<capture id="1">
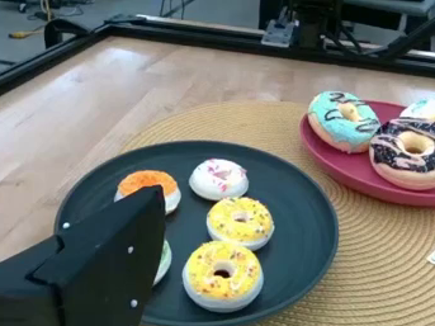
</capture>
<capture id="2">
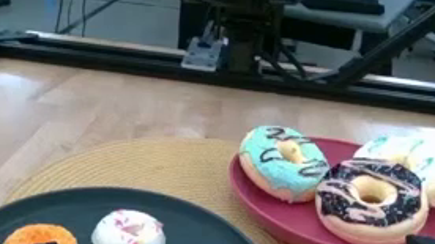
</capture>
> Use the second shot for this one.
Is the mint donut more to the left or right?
Right.
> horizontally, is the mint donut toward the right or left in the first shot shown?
Right.
